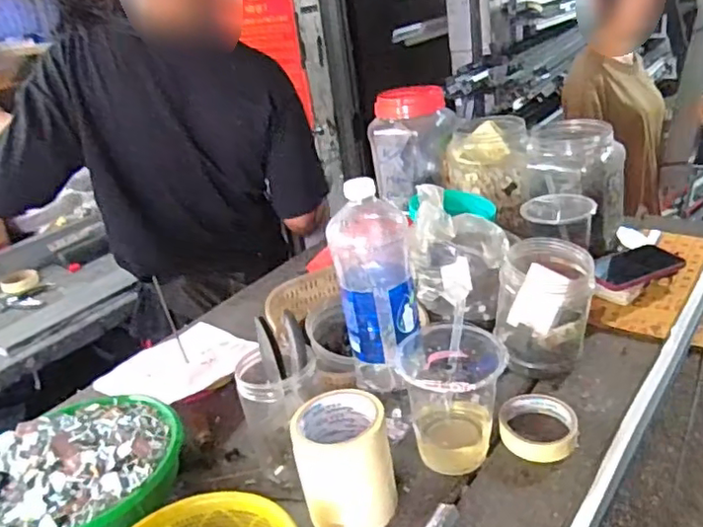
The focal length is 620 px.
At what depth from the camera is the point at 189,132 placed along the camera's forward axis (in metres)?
1.284

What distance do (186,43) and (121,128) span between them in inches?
8.12

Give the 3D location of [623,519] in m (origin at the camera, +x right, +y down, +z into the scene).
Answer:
(0.271, 0.256, 0.605)

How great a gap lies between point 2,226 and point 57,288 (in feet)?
1.214

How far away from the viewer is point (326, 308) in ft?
2.997

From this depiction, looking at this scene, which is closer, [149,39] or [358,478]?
[358,478]

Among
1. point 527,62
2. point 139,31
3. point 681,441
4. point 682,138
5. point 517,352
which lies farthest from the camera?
point 527,62

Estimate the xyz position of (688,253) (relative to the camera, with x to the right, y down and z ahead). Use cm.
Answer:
(61.5, -1.9, 109.9)

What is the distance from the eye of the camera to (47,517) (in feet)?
2.152

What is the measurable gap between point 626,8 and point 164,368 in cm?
156.5

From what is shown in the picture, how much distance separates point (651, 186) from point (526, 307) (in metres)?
1.201

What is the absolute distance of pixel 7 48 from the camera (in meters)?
1.924

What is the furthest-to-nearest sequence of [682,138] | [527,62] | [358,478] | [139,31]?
[527,62] > [682,138] > [139,31] > [358,478]

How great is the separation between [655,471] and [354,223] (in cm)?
42.1

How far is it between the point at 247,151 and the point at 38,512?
873 millimetres

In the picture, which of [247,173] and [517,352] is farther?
[247,173]

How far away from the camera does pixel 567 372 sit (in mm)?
824

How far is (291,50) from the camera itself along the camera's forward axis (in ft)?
6.769

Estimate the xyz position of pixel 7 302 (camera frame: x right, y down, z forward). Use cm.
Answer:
(-91.8, 10.4, 172.5)

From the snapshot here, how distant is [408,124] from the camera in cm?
143.1

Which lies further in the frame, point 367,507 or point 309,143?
point 309,143

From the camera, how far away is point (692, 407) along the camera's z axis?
28.87 inches

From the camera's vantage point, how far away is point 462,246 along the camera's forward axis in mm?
891
